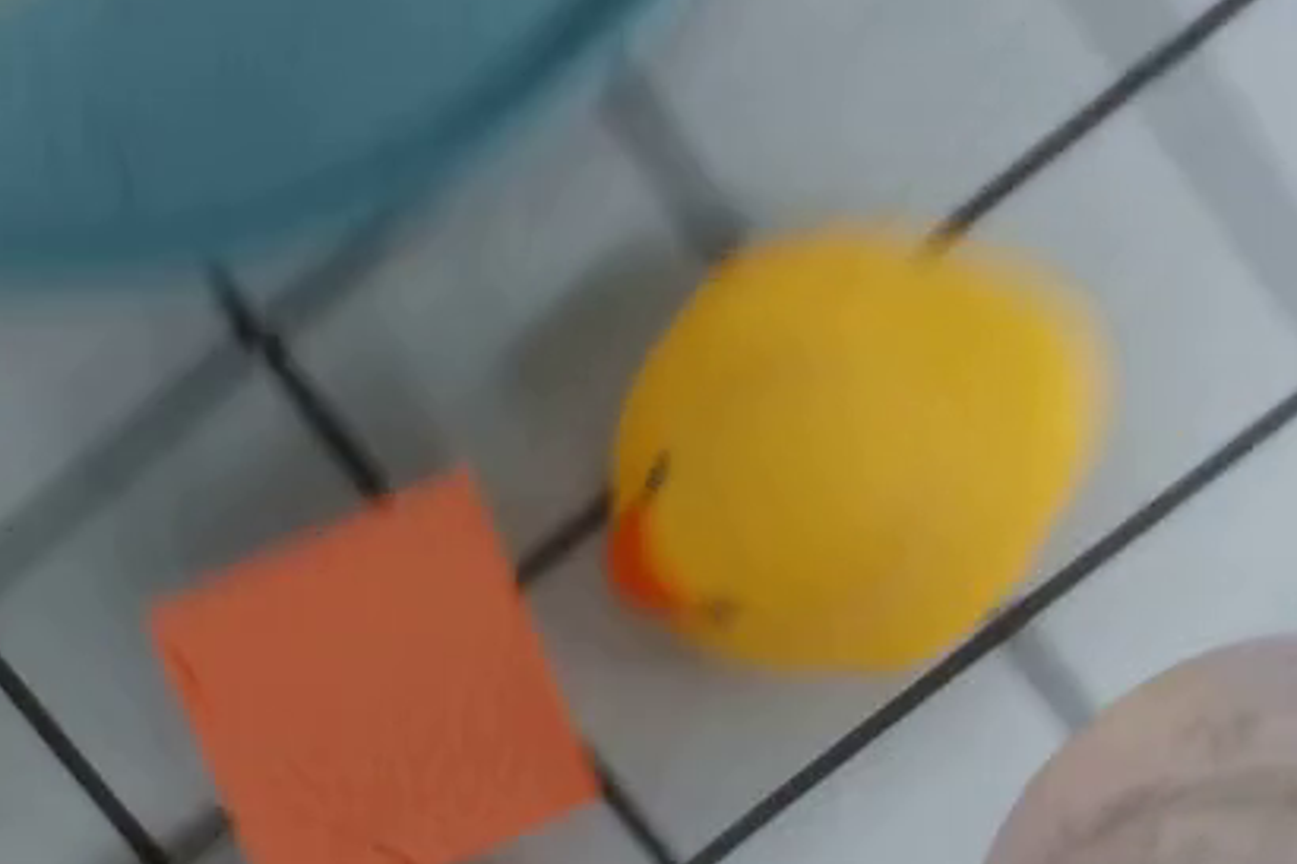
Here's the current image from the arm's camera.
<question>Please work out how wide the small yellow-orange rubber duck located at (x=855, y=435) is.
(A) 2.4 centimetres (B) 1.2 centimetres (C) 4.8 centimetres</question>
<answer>C</answer>
